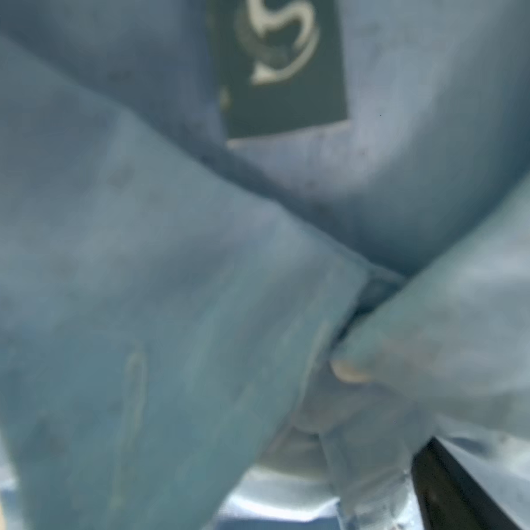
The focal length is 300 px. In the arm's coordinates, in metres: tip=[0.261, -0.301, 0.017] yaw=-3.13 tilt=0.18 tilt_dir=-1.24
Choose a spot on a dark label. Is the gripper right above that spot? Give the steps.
Dark label: pixel (284, 64)
Going straight down, the gripper lands at: (296, 442)
Error right in the picture ≈ -0.001 m
Error up in the picture ≈ 0.095 m
Picture right, in the arm's axes = (cos(yaw), sin(yaw)) = (cos(-3.13), sin(-3.13)) = (-1.000, -0.012)
Picture up, in the arm's axes = (-sin(yaw), cos(yaw)) = (0.012, -1.000)
Move = error right × picture right + error up × picture up = -0.001 × (-1.000, -0.012) + 0.095 × (0.012, -1.000) = (0.002, -0.095) m
New position = tip + move = (0.261, -0.301) + (0.002, -0.095) = (0.263, -0.396) m
Distance to move = √(0.002² + (-0.095)²) = 0.095 m
Lined up (within 0.02 m)? 0.095 ≥ 0.02, so no
